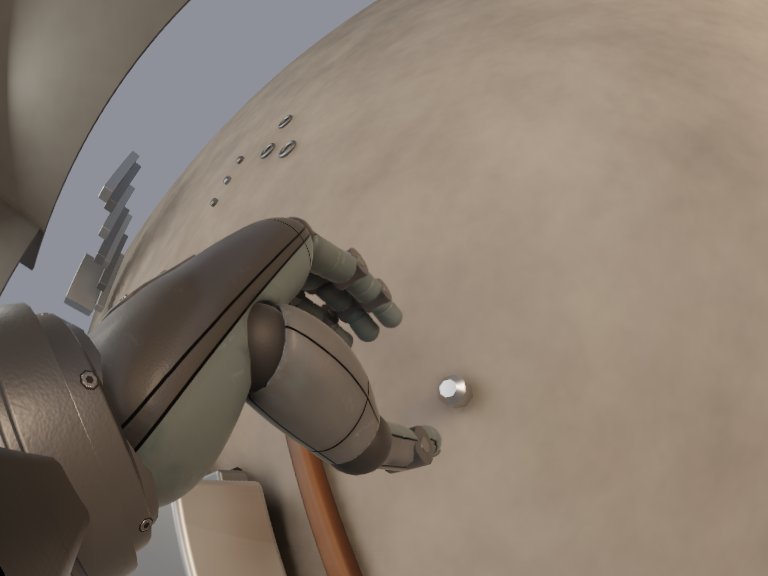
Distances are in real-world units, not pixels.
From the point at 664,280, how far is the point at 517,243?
0.155 m

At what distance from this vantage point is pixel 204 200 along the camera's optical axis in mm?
1166

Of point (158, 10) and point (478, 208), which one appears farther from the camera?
point (158, 10)

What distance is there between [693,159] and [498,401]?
337 millimetres

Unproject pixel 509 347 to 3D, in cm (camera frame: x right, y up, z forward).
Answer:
(11.2, -5.3, 28.3)

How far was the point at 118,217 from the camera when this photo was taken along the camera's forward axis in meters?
1.596

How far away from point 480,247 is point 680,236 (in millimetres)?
213

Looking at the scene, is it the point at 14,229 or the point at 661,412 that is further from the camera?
the point at 14,229

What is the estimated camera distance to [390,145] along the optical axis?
0.554 metres

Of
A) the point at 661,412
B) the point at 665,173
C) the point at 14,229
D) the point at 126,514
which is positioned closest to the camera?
the point at 126,514

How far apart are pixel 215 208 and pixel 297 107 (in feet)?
1.491

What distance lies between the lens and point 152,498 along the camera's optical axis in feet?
0.155

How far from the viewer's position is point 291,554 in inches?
11.42

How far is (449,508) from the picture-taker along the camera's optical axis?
24.1 centimetres

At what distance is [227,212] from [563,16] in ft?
3.307

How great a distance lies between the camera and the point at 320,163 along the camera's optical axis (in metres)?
0.677

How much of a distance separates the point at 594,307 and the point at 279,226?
10.29 inches

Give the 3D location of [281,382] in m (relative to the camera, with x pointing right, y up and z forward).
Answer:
(-0.027, -0.025, 0.083)

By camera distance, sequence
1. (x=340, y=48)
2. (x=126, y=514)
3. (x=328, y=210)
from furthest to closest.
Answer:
1. (x=340, y=48)
2. (x=328, y=210)
3. (x=126, y=514)

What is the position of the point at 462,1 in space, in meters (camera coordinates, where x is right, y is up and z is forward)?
(0.261, 0.954, 0.810)

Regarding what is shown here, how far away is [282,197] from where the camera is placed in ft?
2.307

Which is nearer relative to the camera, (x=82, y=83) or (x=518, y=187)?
(x=518, y=187)

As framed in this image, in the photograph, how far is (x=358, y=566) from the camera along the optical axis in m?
0.244
